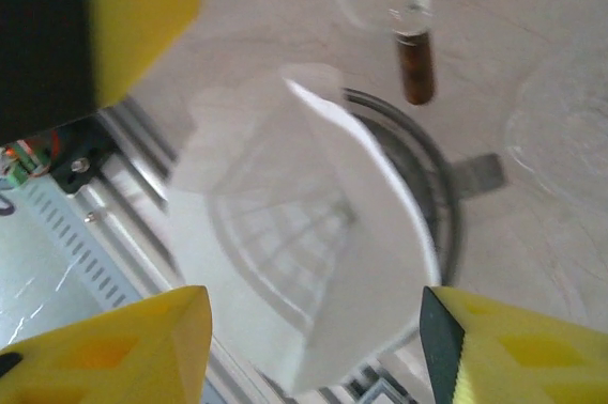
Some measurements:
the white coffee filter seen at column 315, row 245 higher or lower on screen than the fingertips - higher
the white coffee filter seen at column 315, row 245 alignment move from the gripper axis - right: 1 millimeter, down: 56 millimeters
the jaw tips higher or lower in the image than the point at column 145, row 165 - lower
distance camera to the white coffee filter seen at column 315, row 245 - 199 millimeters
